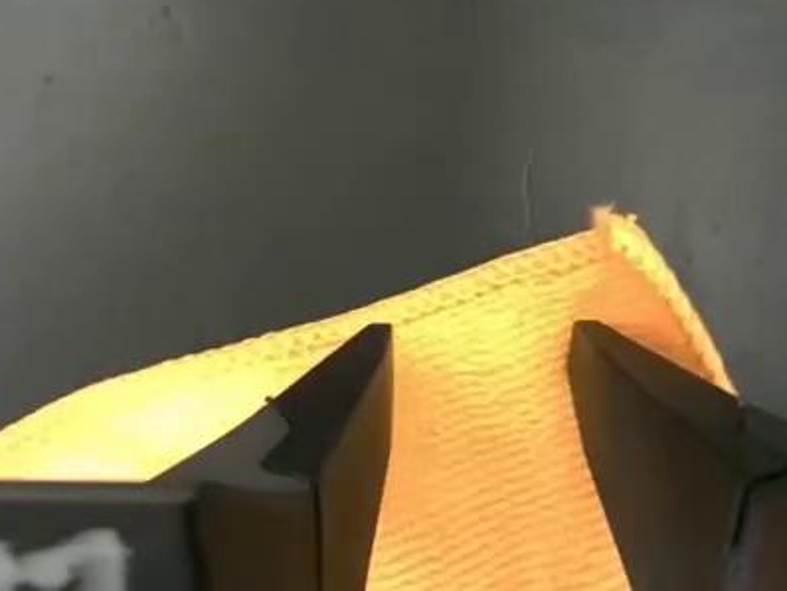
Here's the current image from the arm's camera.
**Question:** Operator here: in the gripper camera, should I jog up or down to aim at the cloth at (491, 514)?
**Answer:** down

